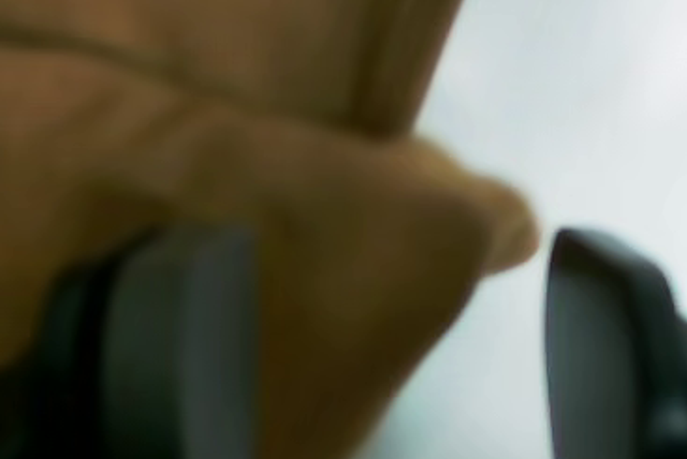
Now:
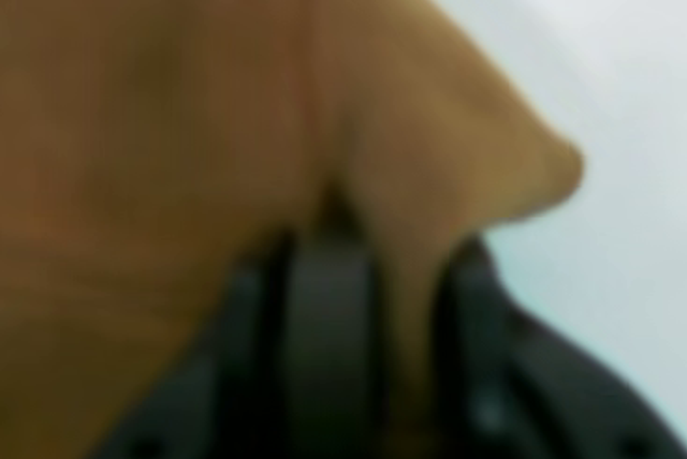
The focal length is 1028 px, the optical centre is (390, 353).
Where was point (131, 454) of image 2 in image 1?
on the gripper
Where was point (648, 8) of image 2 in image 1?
out of view
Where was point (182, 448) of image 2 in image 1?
on the gripper
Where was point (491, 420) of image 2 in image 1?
on the gripper
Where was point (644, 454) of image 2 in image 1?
on the gripper
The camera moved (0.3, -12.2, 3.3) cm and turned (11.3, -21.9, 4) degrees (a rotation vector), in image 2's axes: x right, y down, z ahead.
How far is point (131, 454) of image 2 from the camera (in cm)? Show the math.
Same point in image 1: it moves with the camera, so can't triangulate
Estimated depth ~ 8.5 cm
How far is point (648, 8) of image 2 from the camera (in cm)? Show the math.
Same point in image 1: out of view, so can't triangulate
Estimated depth ~ 13.0 cm
